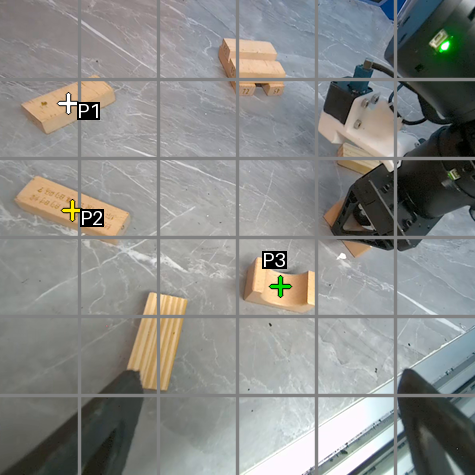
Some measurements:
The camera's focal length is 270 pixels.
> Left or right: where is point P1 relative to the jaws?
left
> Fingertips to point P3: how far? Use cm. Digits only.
15.7
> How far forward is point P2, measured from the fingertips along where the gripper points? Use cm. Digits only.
13.6
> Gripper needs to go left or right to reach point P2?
left
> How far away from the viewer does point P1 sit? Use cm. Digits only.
25.0
